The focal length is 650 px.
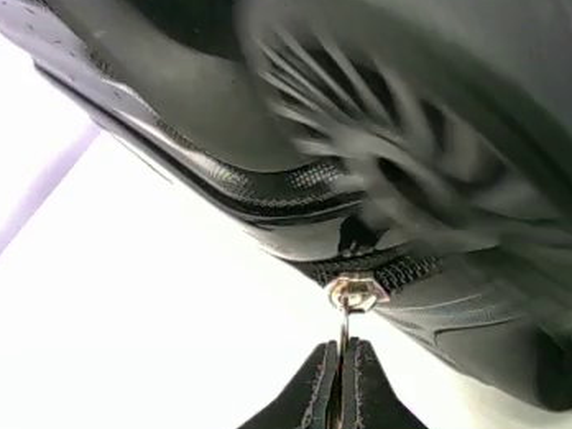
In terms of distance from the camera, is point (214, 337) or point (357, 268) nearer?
point (357, 268)

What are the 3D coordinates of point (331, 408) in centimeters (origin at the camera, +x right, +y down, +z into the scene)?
(0.7, 3.2, 10.2)

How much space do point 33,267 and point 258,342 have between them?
0.34 meters

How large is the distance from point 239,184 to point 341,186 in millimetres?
24

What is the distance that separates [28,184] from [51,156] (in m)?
0.04

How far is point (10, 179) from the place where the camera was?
0.67 metres

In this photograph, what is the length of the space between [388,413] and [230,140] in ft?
0.22

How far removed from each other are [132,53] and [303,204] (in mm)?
45

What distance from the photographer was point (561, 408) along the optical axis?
0.20 m

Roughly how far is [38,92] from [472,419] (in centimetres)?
56.0

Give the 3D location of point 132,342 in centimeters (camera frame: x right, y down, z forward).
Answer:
(-9.5, 8.2, 41.4)

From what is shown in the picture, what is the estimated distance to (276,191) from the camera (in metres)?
0.14

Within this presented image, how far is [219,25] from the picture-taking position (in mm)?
119

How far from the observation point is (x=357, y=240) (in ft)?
0.47

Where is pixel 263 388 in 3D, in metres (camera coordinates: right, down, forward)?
(-0.010, 0.085, 0.309)

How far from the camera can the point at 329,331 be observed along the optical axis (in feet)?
1.00

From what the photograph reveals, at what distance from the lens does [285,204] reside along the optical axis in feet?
0.47

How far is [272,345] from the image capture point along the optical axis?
324 mm

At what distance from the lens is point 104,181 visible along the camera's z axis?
620mm
